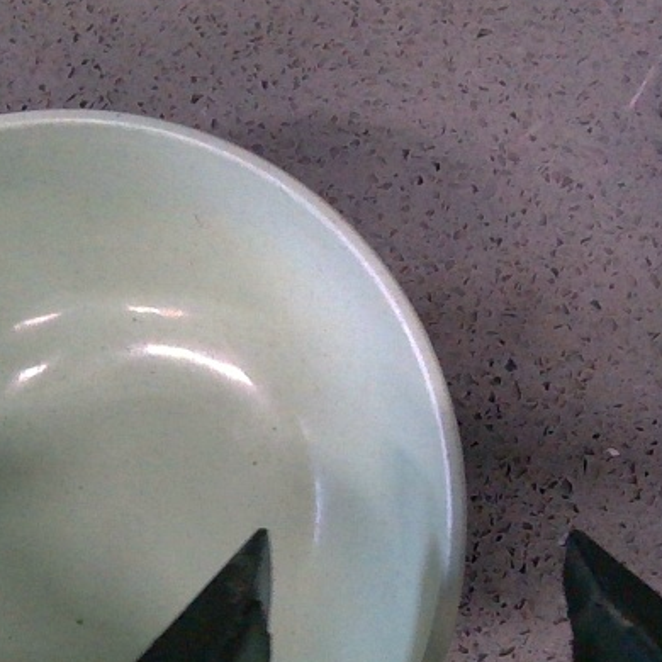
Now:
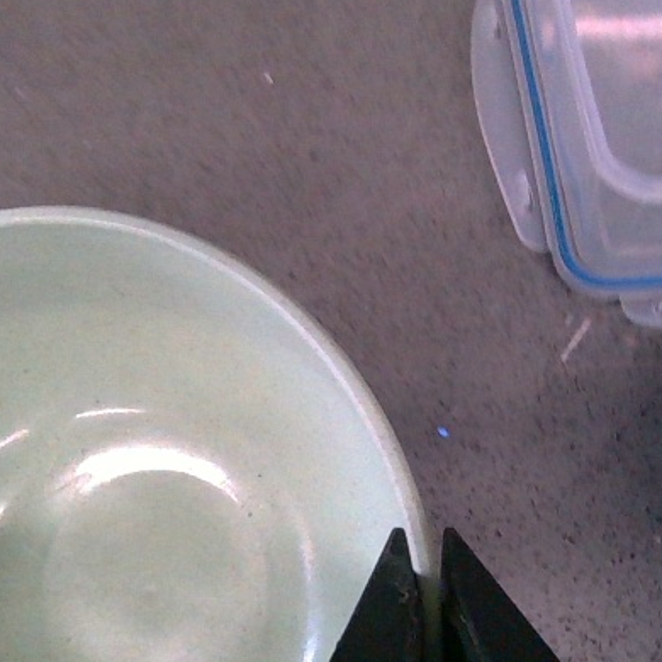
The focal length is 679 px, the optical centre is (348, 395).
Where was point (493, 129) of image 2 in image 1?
out of view
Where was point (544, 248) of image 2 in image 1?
out of view
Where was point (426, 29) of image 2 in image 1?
out of view
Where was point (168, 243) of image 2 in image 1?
moved
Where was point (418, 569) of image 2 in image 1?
on the gripper
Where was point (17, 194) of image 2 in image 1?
out of view
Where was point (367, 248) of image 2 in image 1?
out of view
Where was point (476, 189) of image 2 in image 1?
out of view
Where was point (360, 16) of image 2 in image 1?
out of view
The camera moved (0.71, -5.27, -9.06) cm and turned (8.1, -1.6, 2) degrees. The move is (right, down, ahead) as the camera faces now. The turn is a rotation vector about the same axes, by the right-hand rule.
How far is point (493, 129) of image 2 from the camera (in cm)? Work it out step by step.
In image 1: out of view, so can't triangulate
Depth by eye ≈ 29.8 cm
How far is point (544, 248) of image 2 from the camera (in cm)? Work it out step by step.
In image 1: out of view, so can't triangulate
Depth by eye ≈ 28.6 cm
